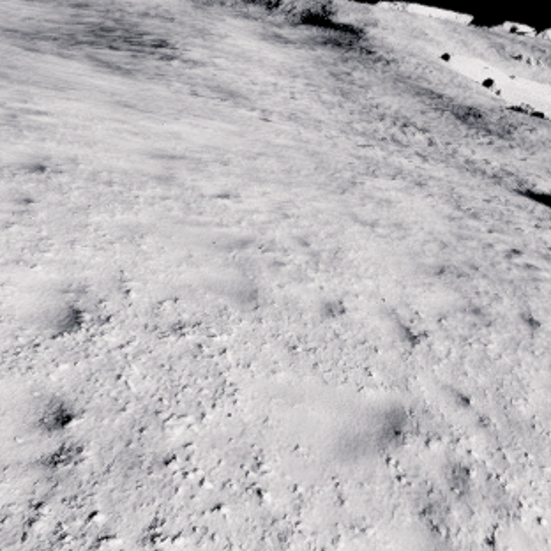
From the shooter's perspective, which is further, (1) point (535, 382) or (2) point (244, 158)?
(2) point (244, 158)

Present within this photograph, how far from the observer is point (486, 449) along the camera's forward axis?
5472 millimetres

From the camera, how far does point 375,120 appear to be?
1816 inches

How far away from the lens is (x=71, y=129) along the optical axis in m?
11.2

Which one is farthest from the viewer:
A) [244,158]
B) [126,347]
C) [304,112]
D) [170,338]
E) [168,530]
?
[304,112]

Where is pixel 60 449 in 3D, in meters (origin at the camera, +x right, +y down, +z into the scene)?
(-1.41, 1.16, 3.99)

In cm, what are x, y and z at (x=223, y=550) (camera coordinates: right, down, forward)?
(-30, 171, 362)

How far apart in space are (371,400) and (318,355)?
80 centimetres

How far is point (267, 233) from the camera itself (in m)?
9.35

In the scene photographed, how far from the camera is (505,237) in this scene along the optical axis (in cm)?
1574

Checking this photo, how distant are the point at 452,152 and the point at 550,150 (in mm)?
19944

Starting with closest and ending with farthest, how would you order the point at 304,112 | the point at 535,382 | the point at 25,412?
the point at 25,412 → the point at 535,382 → the point at 304,112

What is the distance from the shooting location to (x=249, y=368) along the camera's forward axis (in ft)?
18.2

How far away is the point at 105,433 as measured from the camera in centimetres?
424

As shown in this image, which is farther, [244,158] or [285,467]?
[244,158]

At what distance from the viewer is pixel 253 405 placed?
504 cm

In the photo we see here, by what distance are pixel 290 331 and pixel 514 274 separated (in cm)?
757

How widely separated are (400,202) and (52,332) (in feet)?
39.3

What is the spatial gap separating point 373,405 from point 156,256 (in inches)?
130

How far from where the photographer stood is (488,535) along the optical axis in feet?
14.4

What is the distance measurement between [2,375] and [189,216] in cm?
479

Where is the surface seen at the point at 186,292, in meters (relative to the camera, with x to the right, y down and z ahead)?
(-0.98, 0.18, 6.61)

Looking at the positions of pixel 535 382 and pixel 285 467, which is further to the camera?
pixel 535 382
